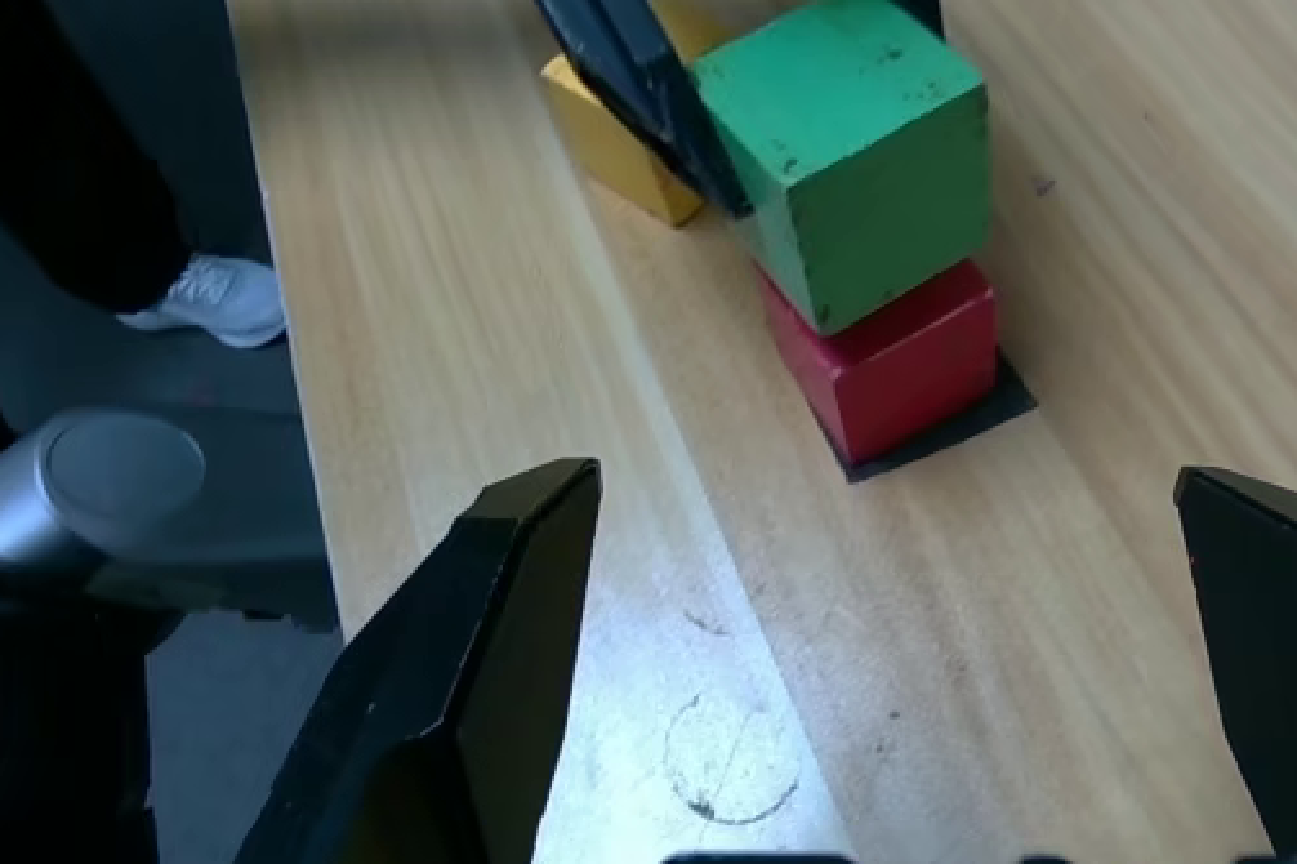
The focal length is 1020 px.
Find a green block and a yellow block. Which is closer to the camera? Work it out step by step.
Green block: at (849, 114), depth ≈ 17.9 cm
Yellow block: at (602, 145), depth ≈ 28.6 cm
Depths: 17.9 < 28.6
Answer: green block
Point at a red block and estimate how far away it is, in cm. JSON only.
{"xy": [911, 364], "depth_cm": 22.6}
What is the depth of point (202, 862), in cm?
103.1
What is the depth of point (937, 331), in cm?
22.1
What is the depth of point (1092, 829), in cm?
19.5
